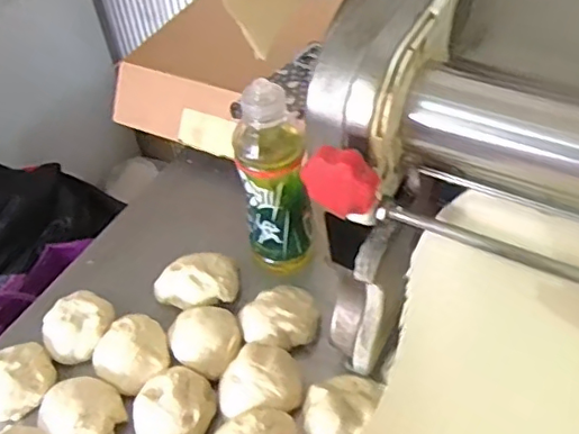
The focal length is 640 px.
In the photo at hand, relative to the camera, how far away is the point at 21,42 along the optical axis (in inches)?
49.98

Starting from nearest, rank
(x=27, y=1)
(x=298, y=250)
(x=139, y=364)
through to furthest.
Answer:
(x=139, y=364), (x=298, y=250), (x=27, y=1)

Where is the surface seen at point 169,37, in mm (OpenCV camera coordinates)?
(-171, -255, 896)

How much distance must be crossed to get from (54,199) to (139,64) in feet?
1.12

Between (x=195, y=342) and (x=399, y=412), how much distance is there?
12.25 inches

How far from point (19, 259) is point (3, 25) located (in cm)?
48.1

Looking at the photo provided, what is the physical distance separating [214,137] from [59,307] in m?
0.28

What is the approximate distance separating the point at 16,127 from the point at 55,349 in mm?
800

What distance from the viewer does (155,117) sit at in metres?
0.90

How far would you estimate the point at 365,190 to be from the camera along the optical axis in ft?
1.18

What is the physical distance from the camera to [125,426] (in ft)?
1.95

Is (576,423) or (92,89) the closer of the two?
(576,423)

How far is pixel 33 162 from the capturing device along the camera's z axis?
128.9 centimetres

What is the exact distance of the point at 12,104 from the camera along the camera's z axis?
4.323 ft

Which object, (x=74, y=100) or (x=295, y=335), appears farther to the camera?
(x=74, y=100)

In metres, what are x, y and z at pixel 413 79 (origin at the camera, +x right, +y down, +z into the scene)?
(0.074, -0.082, 0.382)

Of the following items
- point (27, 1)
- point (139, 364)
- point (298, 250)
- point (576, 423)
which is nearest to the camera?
point (576, 423)

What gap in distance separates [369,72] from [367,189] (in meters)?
0.07

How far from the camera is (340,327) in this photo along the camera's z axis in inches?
23.12

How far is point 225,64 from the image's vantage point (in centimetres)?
94.1

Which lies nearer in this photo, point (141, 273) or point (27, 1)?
point (141, 273)

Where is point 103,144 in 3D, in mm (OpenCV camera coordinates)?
(-418, -164, 1432)

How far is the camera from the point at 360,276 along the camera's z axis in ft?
1.63
